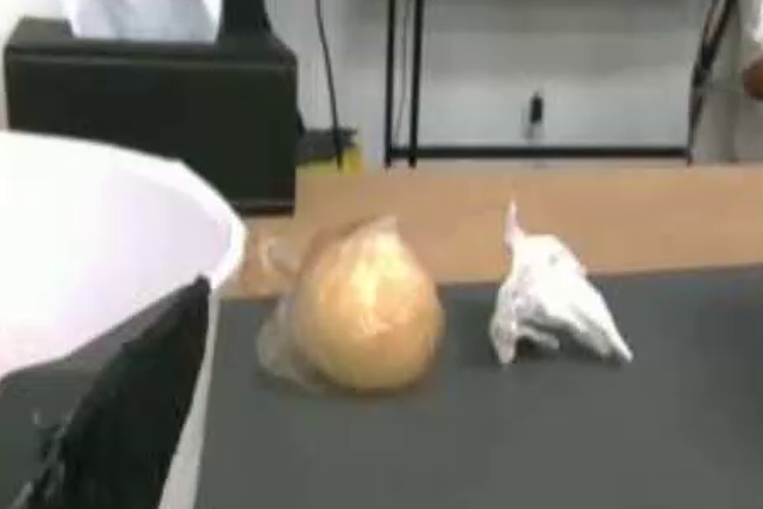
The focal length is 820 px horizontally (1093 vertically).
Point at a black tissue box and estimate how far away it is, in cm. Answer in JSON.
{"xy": [206, 106], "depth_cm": 60.6}
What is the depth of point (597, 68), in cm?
327.6
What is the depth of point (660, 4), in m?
3.28
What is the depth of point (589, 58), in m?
3.25
